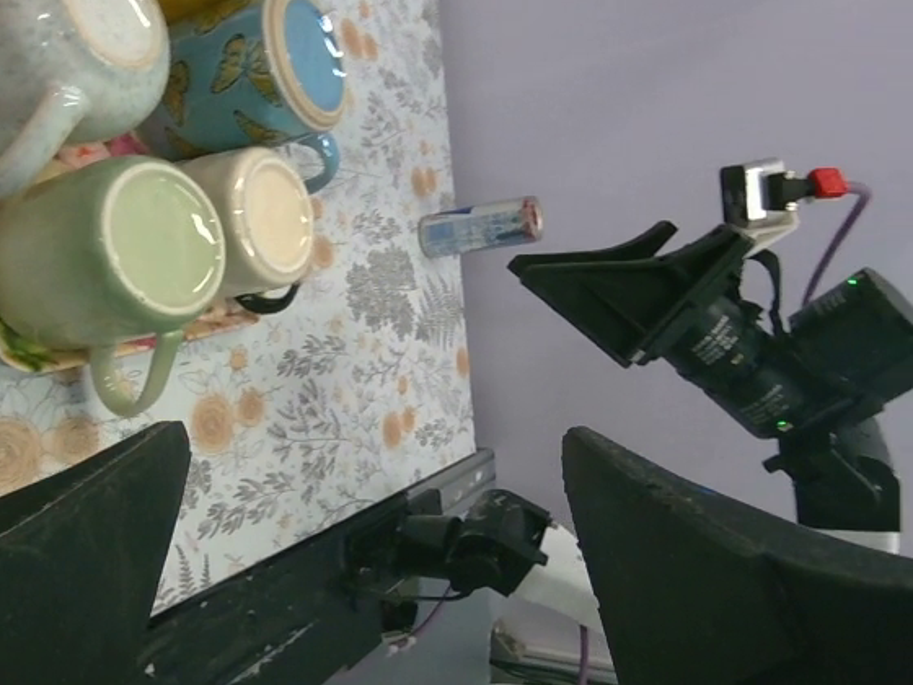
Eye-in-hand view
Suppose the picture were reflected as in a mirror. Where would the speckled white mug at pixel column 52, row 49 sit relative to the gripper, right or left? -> Right
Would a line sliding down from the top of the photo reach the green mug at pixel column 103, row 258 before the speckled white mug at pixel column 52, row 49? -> No
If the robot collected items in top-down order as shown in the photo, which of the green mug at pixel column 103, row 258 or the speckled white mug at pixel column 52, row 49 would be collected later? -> The green mug
